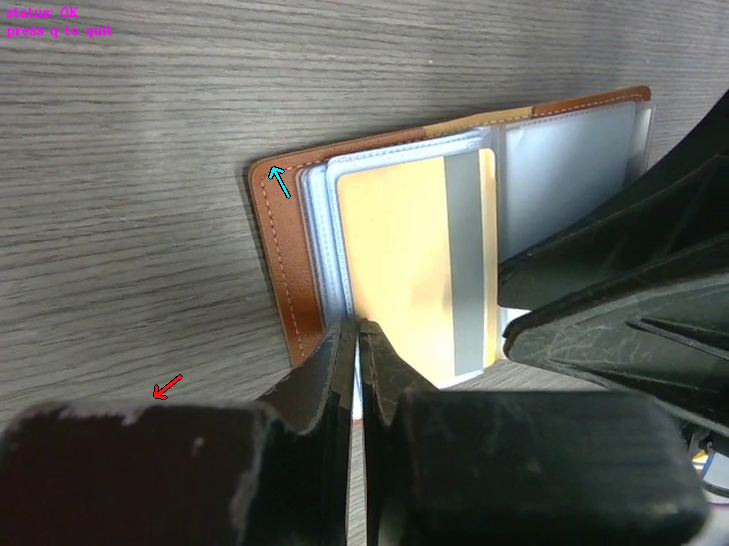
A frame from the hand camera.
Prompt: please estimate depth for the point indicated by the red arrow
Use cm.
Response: 13 centimetres

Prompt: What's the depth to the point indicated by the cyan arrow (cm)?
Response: 13 centimetres

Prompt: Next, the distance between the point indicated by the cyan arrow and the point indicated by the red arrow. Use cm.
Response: 7 centimetres

